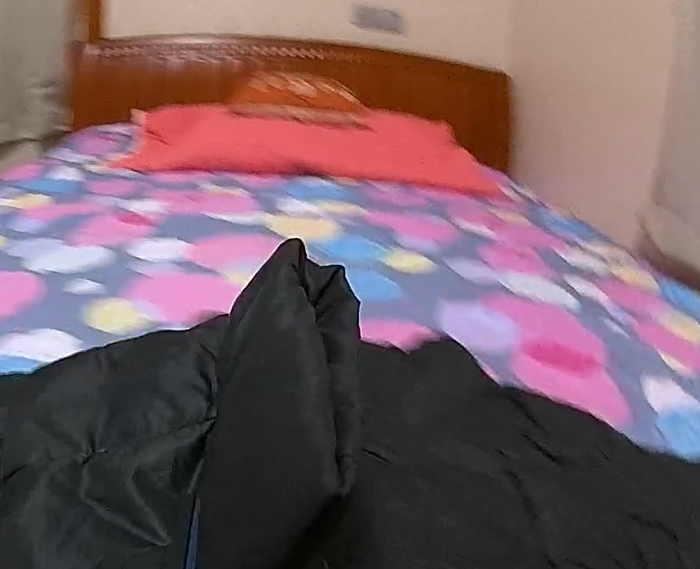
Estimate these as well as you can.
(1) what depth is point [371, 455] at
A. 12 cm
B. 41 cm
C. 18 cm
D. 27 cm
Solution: D
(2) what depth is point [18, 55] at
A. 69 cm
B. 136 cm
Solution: B
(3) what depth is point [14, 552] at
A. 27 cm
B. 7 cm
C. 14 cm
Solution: C
